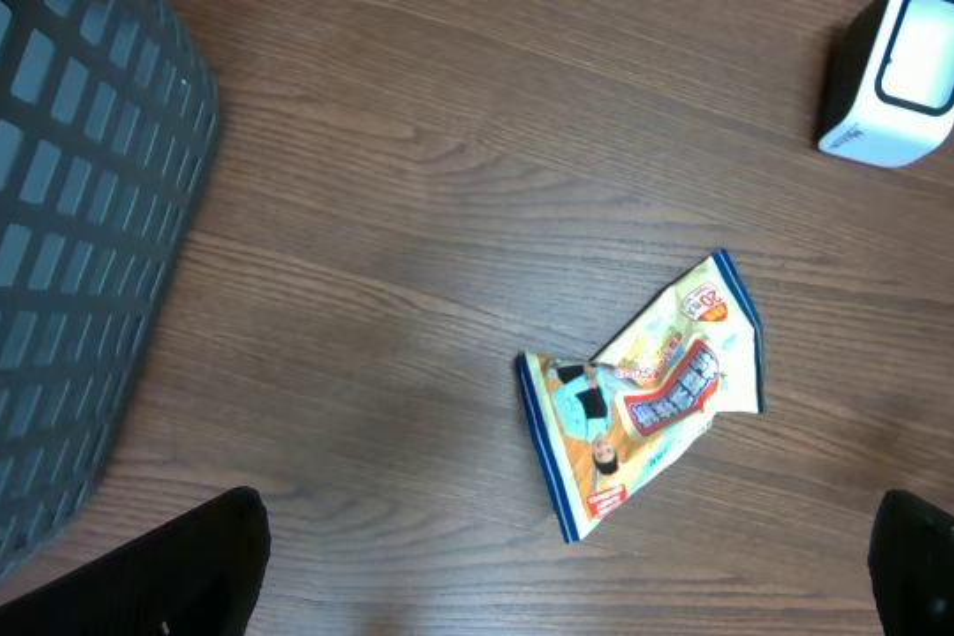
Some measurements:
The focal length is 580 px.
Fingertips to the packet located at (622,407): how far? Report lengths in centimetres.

About 32.5 cm

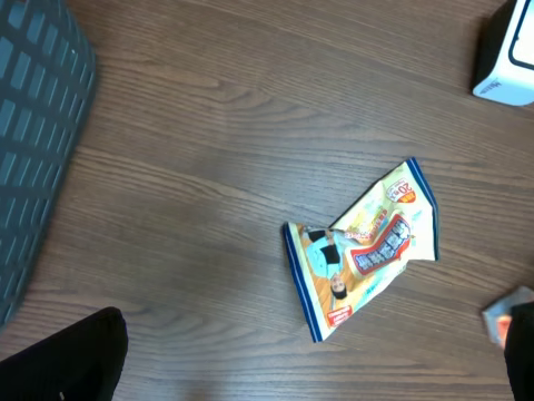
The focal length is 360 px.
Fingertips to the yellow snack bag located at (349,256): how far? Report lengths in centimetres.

About 32.5 cm

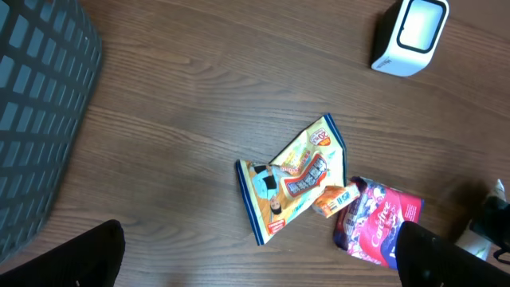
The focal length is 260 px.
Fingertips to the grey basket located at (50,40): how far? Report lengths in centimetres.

About 31.6 cm

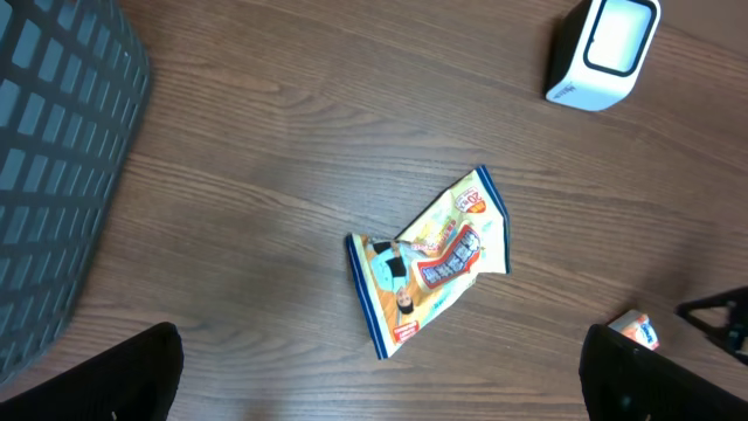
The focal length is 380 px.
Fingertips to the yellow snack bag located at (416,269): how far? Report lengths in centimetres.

About 32.5 cm

